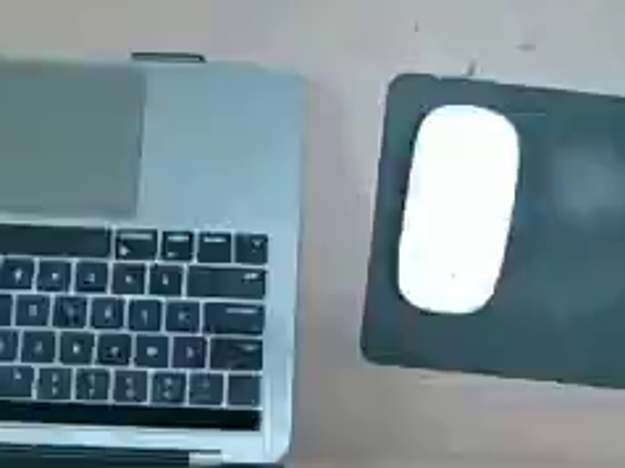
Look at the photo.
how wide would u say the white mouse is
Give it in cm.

5.8 cm

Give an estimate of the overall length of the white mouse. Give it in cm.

I'd say 11.3 cm.

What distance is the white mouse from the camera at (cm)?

It's 54.6 cm away.

